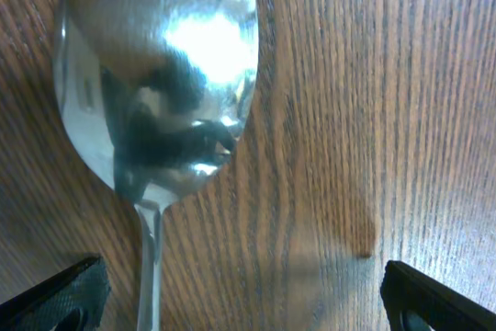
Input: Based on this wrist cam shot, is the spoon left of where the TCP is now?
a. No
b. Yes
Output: b.
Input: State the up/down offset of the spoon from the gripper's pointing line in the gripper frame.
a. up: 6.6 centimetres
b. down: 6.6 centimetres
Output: a.
